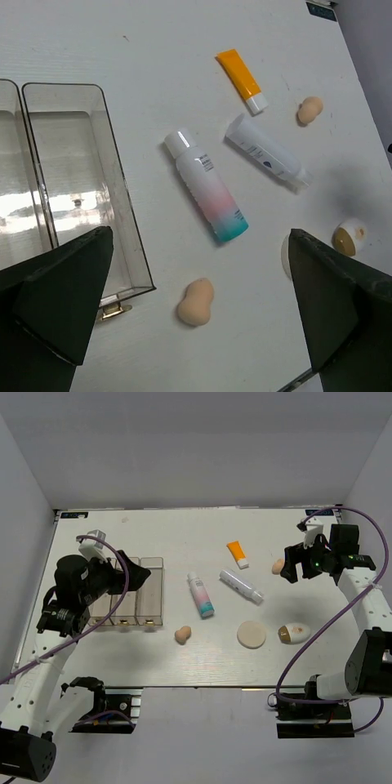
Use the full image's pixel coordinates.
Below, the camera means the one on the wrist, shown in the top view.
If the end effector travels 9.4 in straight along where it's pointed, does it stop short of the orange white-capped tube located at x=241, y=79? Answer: yes
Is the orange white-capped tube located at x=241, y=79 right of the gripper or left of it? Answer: right
